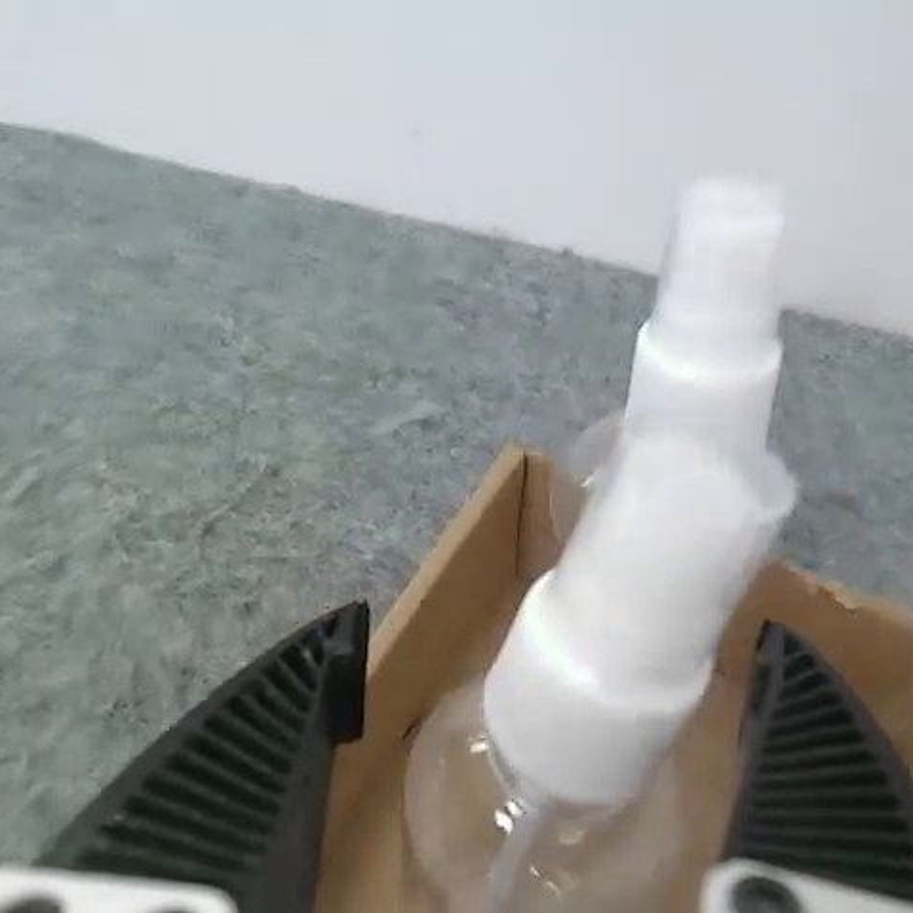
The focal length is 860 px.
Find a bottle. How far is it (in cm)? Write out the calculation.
Position in the image: (706, 356)
Edges: (635, 349), (770, 410)
Size in pixels = sqrt((770 - 635)**2 + (410 - 349)**2) = 148 px
Actual size ~ 2.4 cm
Depth = focal length * actual size / size in pixels = 860 * 2.4 / 148 = 13.9 cm
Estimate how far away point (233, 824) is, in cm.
8.1
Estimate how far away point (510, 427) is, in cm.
29.5
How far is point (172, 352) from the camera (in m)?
0.307
